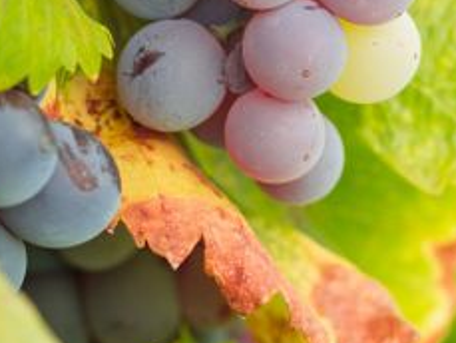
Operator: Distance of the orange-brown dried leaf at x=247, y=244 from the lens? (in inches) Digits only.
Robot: 13
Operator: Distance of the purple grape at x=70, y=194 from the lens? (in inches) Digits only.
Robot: 13
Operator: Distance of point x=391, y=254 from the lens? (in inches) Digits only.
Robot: 16
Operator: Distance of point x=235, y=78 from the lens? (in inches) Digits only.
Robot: 14
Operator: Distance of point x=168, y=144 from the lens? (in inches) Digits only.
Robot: 14
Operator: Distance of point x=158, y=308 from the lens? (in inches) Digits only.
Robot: 15
